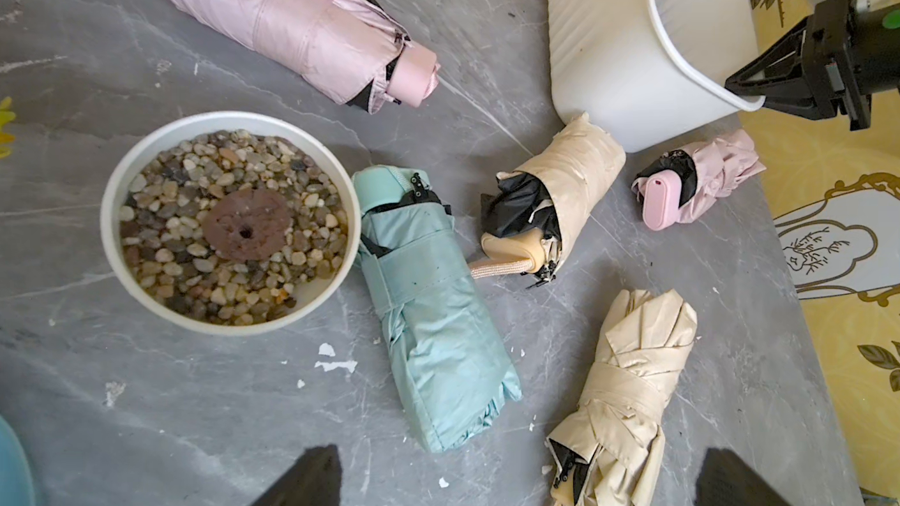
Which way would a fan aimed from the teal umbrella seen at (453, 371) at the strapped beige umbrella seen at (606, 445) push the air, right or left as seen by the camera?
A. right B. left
A.
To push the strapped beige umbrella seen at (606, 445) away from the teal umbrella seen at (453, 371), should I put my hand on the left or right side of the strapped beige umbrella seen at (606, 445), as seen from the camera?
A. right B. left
B.
